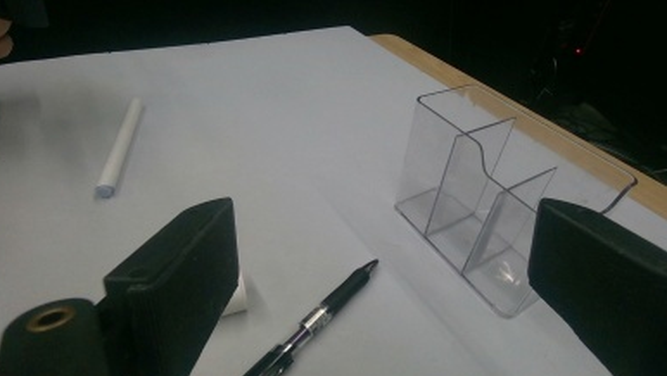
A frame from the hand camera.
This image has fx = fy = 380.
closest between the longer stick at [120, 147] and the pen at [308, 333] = pen
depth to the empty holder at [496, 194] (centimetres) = 21.6
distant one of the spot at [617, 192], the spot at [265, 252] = spot at [265, 252]
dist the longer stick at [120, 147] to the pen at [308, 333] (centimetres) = 24.8
